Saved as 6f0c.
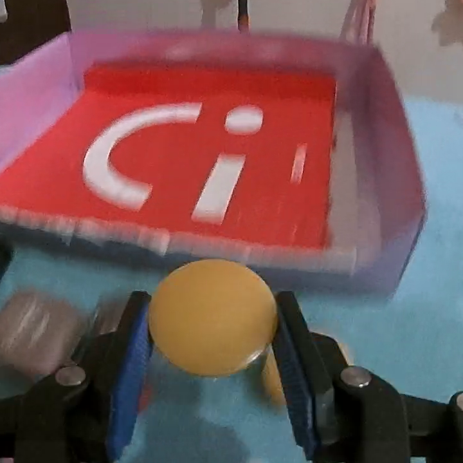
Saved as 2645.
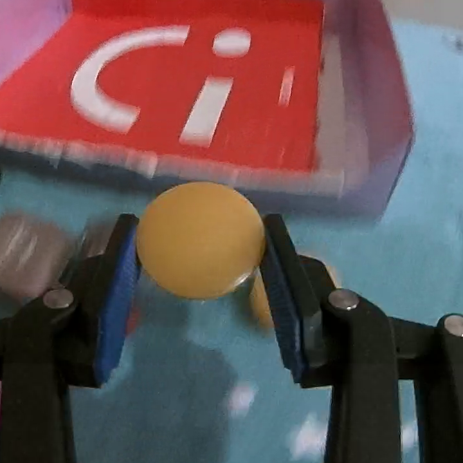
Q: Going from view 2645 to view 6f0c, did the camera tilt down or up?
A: Up.
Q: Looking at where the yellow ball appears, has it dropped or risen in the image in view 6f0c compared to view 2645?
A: Dropped.
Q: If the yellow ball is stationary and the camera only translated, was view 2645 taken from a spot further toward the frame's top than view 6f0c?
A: No.
